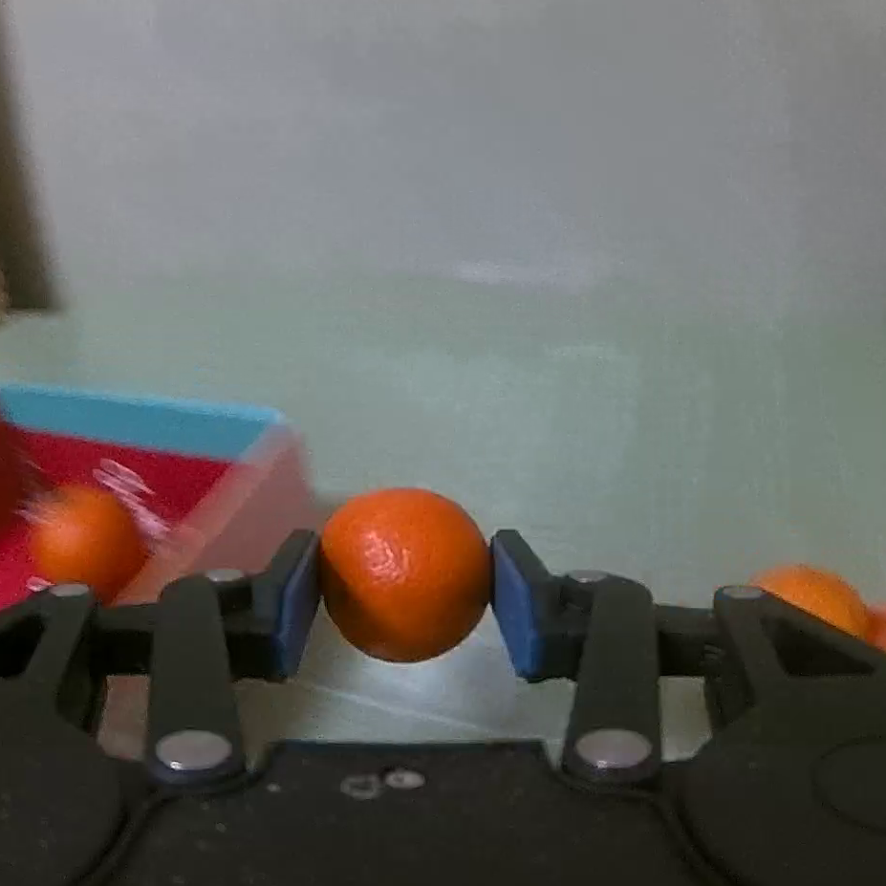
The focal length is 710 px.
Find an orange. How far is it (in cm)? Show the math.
Pixel: (404, 558)
Edge pixels: (405, 488), (405, 661)
Apparent size = 661 - 488 = 173 px
True size ~ 3.1 cm
Distance from the camera = focal length * true size / apparent size = 710 * 3.1 / 173 = 12.7 cm
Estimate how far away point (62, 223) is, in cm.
60.8
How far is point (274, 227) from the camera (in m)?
0.511
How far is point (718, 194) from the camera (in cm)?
37.4
